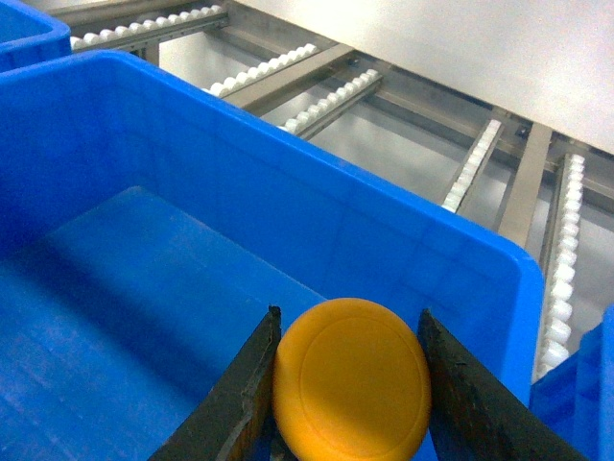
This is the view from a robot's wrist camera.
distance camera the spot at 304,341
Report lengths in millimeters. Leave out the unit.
82
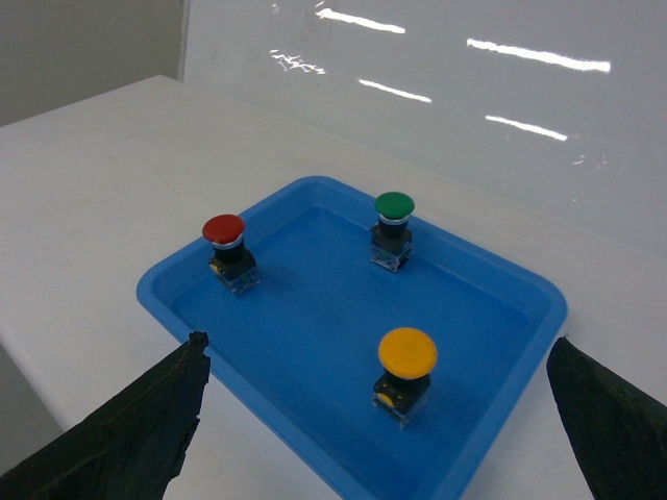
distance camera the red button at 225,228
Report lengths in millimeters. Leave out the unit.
374
